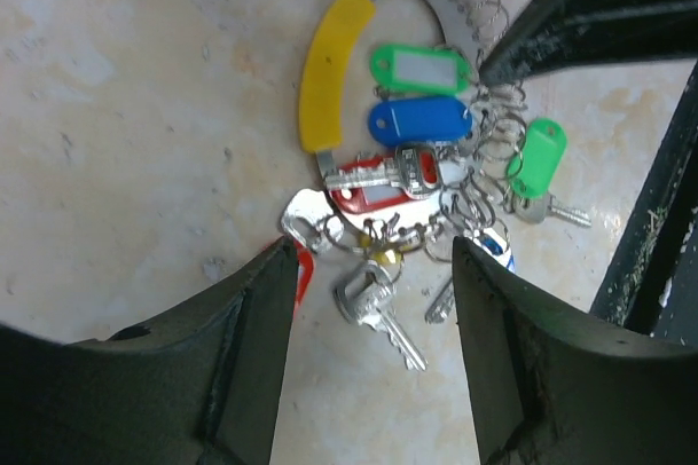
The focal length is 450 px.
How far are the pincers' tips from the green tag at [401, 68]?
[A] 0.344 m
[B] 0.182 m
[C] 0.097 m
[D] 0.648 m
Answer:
[C] 0.097 m
